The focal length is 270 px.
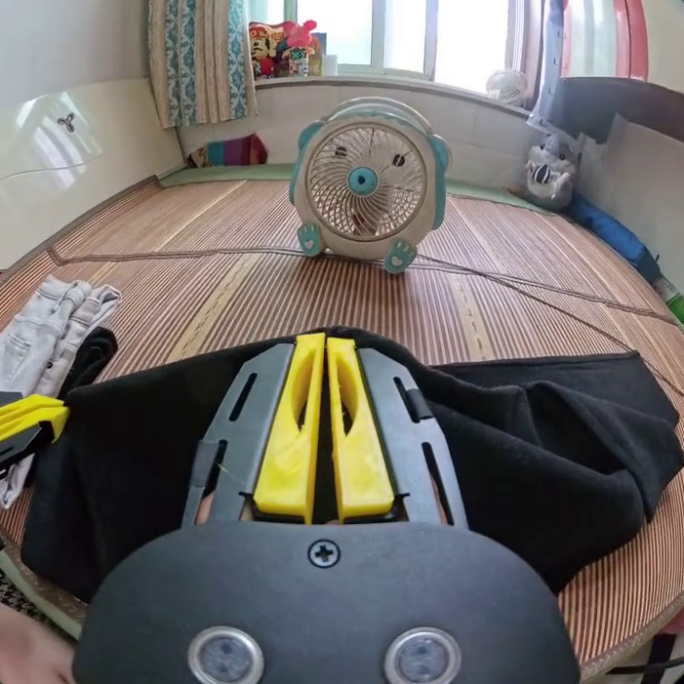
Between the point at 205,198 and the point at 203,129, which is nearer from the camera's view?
the point at 205,198

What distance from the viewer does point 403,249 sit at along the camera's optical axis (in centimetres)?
48.6

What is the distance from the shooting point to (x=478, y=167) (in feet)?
3.917

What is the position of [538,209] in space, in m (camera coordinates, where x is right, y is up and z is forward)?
(0.930, 0.629, 1.013)

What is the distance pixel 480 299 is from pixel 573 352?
0.201m

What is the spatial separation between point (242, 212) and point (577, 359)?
935 millimetres

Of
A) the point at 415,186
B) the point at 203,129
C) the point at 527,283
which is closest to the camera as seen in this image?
the point at 415,186

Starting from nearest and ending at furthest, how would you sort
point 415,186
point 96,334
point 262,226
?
point 96,334
point 415,186
point 262,226

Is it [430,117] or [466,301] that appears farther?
[430,117]

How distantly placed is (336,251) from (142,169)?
1.283m

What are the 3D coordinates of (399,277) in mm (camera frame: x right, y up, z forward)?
(113, 127, 523)

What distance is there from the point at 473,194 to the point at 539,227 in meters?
0.360

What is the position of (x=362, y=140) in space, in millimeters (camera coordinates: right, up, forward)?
(39, 368, 421)

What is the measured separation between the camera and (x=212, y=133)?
1174 mm

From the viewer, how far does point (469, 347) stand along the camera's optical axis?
390 millimetres

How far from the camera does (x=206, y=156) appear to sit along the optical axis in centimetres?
126.2

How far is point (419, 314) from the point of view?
1.446 ft

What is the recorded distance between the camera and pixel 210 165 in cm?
129.1

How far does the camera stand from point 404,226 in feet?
1.545

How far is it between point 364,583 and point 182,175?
1757mm

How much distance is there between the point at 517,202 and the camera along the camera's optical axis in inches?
41.64

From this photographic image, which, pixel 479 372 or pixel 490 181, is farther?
pixel 490 181

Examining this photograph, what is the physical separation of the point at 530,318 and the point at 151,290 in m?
0.750
